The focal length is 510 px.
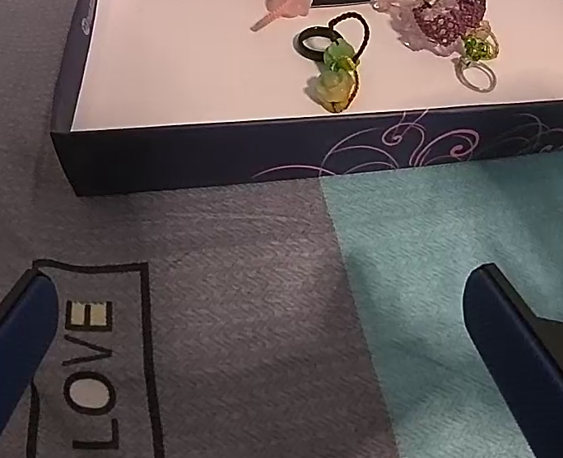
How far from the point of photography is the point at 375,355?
148 mm

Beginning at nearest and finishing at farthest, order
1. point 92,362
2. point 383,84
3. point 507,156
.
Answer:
point 92,362, point 507,156, point 383,84

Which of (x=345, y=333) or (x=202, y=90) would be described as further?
(x=202, y=90)

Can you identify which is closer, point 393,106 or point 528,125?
point 528,125

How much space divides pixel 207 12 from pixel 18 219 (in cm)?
14.1

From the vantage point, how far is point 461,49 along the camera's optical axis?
9.05 inches

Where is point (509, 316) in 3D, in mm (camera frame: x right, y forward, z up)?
(44, 90, -18)

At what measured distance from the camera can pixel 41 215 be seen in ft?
0.541

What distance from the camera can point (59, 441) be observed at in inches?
4.89

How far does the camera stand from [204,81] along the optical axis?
20.6 centimetres

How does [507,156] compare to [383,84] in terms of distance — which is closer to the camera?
[507,156]

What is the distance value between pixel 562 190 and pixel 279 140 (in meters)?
0.120

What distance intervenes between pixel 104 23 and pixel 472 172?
0.612 ft

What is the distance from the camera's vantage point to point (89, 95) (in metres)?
0.198

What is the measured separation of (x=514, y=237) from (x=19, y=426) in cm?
17.4

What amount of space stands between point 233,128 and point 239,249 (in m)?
0.039

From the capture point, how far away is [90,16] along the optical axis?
197 millimetres

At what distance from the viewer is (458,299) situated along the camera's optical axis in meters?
0.159

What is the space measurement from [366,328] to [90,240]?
94 mm

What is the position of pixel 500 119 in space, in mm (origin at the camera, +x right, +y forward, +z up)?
(81, 171, 37)

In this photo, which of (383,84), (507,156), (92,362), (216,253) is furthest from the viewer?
(383,84)

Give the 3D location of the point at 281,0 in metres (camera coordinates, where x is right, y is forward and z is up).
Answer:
(0.000, 0.233, 0.113)

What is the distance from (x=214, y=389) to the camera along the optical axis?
0.456ft
